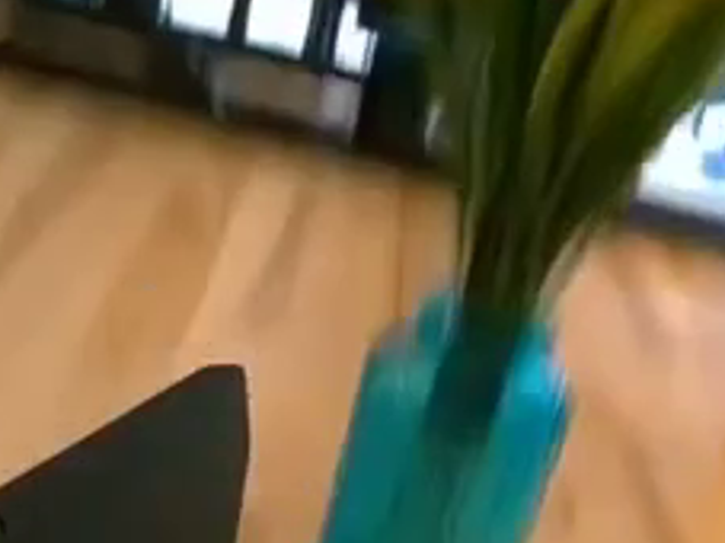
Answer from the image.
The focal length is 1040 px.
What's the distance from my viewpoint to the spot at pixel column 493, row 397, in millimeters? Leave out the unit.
273
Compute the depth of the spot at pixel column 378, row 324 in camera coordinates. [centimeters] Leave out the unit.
52.9
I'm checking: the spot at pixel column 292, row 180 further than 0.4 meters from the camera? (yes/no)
Yes
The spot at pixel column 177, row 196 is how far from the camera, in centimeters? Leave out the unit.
62.3
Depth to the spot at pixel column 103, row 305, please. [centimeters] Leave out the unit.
48.5
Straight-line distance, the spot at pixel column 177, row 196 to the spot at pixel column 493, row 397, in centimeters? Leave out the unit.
38.6
